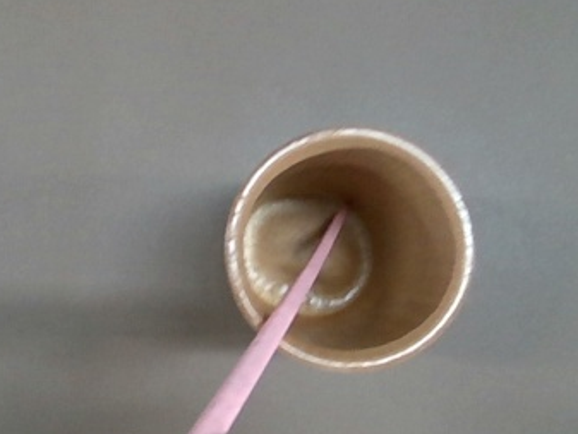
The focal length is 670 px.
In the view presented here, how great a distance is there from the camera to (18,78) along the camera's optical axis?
334mm

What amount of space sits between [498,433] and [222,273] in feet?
0.533

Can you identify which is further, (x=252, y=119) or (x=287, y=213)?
(x=252, y=119)

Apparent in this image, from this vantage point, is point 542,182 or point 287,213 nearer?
point 287,213

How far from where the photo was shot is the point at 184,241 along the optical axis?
0.337 metres

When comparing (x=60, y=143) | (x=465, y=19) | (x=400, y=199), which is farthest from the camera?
(x=465, y=19)

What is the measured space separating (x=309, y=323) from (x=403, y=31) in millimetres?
166

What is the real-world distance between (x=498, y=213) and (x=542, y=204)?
0.077ft

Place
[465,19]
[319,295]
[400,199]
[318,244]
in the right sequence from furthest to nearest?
[465,19]
[319,295]
[318,244]
[400,199]

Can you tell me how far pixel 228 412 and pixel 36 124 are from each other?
0.725 ft

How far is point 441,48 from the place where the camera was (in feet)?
1.162

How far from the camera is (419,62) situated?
35.3 centimetres

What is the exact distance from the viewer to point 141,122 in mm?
338

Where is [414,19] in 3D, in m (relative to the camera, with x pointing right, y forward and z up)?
(0.064, 0.354, 0.102)

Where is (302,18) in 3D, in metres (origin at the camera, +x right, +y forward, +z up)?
(0.006, 0.349, 0.103)

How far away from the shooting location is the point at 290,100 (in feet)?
1.134

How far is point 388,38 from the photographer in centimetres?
35.2

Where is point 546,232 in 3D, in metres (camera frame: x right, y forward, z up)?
(0.131, 0.353, -0.008)

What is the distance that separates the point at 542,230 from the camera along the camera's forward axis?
353 mm

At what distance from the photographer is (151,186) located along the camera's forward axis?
0.337 m

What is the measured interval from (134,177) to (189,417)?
0.126 meters

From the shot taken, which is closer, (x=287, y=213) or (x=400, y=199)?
(x=400, y=199)

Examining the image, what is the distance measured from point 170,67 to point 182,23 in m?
0.024
